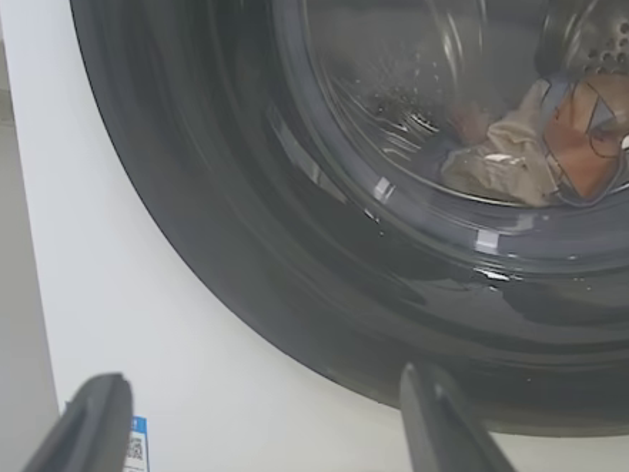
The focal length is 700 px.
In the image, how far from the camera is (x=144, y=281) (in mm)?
449

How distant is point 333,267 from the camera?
394 millimetres

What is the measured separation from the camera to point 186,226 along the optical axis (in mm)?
390

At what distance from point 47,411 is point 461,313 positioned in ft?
1.560

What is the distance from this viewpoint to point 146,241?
1.426ft

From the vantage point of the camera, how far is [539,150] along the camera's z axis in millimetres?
464

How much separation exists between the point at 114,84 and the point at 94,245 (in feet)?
0.411

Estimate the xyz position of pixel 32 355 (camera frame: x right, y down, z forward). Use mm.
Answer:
(-311, 133, 748)

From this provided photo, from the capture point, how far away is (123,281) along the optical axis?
452 mm

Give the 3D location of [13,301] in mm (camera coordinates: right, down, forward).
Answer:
(-365, 80, 828)

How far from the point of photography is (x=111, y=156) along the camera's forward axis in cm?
40.9

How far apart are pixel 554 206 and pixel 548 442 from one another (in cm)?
16.0

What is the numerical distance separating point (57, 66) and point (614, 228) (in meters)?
0.331

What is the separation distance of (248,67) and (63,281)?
199mm

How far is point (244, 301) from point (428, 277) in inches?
4.23

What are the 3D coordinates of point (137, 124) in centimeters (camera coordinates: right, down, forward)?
(-9.2, -5.7, 36.7)

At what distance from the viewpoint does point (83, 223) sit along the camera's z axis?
43.6cm

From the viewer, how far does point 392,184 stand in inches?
16.51
